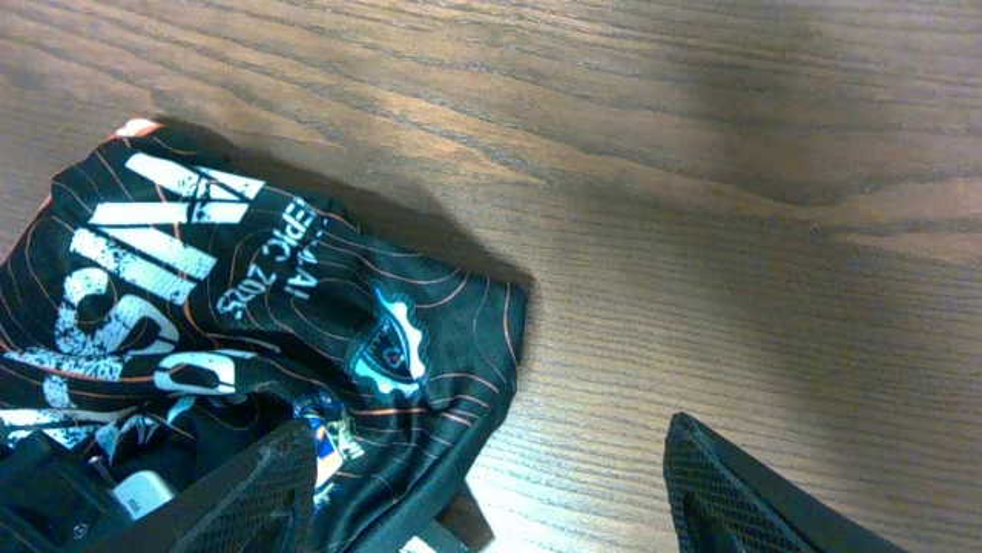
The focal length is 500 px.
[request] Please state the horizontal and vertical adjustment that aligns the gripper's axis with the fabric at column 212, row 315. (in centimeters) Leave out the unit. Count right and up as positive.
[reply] -12, -3
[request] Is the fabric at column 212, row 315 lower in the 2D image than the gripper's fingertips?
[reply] no
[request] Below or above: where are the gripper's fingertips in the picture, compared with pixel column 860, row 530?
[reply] above
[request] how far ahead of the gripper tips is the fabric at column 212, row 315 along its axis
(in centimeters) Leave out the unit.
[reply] 11
